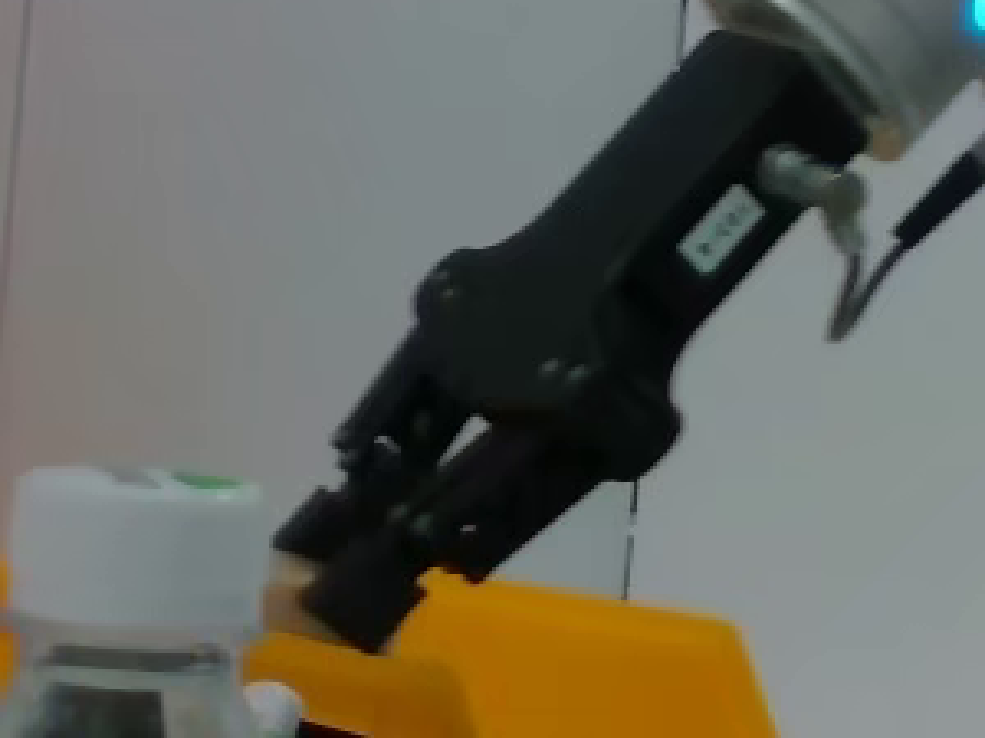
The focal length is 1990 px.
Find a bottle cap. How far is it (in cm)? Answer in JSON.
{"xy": [119, 549], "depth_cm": 23.9}
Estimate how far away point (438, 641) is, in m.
0.646
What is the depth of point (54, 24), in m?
0.672
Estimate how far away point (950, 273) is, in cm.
92.8
